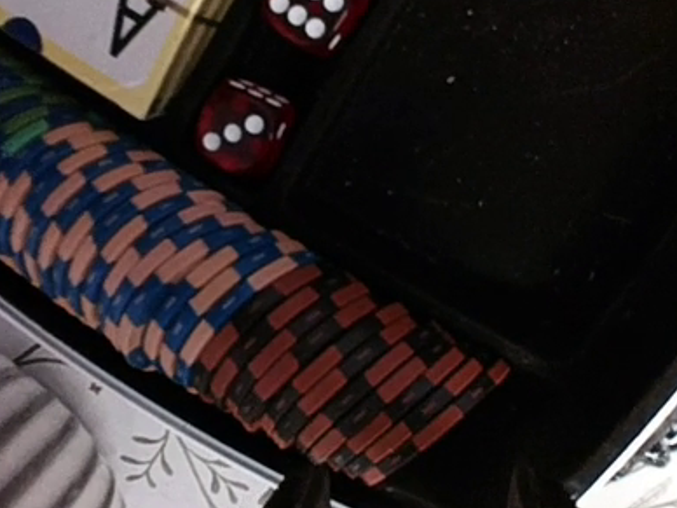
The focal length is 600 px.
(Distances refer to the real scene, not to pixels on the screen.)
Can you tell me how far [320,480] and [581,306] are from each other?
0.070m

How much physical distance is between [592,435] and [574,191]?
0.171 ft

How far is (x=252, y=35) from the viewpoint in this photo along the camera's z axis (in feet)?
0.378

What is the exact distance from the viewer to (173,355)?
109 mm

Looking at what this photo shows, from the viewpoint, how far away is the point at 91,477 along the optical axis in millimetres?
146

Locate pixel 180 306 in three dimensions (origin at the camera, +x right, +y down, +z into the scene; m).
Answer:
(-0.028, 0.010, 0.105)

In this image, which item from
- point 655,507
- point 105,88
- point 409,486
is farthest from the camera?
point 655,507

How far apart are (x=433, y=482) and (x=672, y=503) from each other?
0.085 metres

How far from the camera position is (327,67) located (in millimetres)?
117

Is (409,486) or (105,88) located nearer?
(105,88)

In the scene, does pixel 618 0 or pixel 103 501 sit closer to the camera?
pixel 618 0

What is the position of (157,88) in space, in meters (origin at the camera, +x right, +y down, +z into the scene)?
(-0.034, -0.029, 0.103)

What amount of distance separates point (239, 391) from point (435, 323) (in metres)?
0.040

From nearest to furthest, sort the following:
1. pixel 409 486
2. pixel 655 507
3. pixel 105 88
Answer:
pixel 105 88 < pixel 409 486 < pixel 655 507

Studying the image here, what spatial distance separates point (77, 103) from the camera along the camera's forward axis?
114 mm

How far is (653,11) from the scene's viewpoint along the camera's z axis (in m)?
0.104

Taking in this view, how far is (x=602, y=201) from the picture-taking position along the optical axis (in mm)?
120

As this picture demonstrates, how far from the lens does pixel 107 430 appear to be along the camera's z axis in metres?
0.173

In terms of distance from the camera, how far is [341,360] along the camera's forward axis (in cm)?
10.5

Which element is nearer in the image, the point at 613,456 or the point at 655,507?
the point at 613,456

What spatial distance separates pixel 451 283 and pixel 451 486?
0.159ft

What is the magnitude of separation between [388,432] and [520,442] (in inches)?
1.44

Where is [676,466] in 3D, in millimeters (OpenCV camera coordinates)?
(96, 65, 147)
